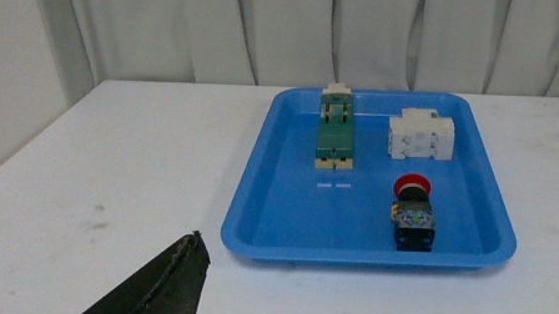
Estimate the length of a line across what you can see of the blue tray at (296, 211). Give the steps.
Actual span ~ 26.0 cm
Opposite edges: (243, 174), (496, 182)
Apparent span = sqrt((496 - 243)**2 + (182 - 174)**2) = 253 px
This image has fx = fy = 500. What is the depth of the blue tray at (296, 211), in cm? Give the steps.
Depth = focal length * actual span / apparent span = 500 * 26.0 / 253 = 51.4 cm
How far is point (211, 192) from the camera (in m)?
0.540
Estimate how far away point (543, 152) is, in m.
0.621
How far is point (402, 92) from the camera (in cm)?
69.1
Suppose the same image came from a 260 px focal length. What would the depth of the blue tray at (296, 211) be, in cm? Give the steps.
Depth = focal length * actual span / apparent span = 260 * 26.0 / 253 = 26.7 cm
